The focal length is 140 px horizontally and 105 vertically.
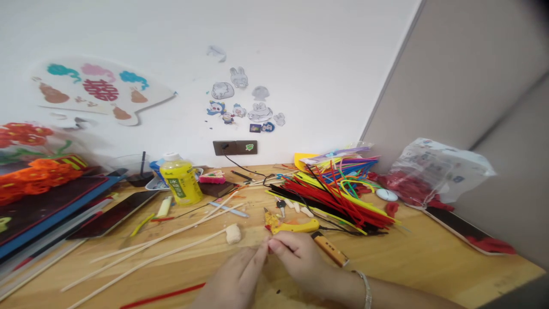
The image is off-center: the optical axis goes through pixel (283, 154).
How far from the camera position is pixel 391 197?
44.6 cm

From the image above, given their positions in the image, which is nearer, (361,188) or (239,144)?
(361,188)

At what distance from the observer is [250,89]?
46.3 cm

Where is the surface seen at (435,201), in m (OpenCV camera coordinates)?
(0.435, 0.179, 0.390)

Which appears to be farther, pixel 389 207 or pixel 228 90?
pixel 228 90

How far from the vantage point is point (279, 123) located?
0.56 meters

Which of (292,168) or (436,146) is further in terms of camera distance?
(292,168)

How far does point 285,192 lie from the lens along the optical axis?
0.45m

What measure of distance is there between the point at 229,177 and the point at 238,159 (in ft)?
0.39

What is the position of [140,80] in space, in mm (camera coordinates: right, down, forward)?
(-396, -272, 381)

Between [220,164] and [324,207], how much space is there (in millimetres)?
470

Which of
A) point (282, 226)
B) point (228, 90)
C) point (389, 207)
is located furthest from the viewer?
point (228, 90)

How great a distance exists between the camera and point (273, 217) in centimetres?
33.7

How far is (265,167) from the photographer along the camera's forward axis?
62.5 centimetres

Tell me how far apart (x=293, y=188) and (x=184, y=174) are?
319 millimetres

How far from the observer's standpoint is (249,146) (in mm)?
575

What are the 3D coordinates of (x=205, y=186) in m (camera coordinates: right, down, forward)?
(-0.247, 0.138, 0.439)

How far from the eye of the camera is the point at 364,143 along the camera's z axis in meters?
0.65

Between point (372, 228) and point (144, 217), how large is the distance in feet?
1.89

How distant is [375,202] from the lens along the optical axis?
44.4 cm

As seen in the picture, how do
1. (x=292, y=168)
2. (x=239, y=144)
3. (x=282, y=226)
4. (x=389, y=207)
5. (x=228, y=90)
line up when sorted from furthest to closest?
1. (x=292, y=168)
2. (x=239, y=144)
3. (x=228, y=90)
4. (x=389, y=207)
5. (x=282, y=226)

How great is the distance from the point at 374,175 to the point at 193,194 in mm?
676

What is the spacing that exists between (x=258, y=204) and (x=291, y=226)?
0.13 meters
